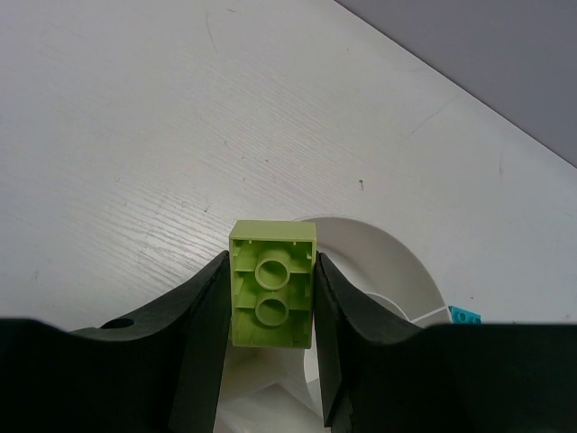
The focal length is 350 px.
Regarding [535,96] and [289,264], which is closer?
[289,264]

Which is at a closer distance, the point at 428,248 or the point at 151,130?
the point at 151,130

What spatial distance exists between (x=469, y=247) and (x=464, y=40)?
20.2 centimetres

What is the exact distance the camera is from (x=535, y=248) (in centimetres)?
37.1

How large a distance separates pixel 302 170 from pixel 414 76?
0.572ft

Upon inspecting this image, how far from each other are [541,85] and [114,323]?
42.6cm

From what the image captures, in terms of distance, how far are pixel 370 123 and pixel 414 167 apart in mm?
61

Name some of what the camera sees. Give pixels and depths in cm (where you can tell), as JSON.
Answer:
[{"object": "round white divided dish", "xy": [396, 262]}, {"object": "lime brick", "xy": [272, 284], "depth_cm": 13.8}]

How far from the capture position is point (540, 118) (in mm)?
379

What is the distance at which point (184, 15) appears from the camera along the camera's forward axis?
11.99 inches

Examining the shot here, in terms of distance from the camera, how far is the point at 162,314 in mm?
83

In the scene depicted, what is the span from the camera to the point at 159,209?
10.37 inches

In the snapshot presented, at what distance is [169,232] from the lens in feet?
0.860

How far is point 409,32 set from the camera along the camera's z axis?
35.6 centimetres

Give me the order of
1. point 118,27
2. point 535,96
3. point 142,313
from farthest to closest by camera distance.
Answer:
point 535,96 > point 118,27 > point 142,313

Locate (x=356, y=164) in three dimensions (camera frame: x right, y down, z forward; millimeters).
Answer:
(62, -53, 325)

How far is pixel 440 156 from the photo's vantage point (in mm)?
358

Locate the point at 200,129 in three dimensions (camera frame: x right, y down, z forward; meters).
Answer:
(-0.072, -0.075, 0.287)
